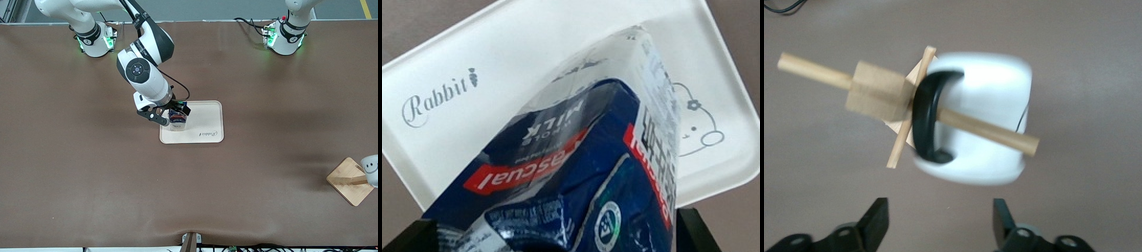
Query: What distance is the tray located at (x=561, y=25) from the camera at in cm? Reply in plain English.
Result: Estimated at 31.6cm.
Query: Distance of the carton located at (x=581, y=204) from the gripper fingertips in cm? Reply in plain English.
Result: Close to 3.9cm.
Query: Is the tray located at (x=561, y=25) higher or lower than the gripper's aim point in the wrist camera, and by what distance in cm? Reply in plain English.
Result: 7.5cm up.
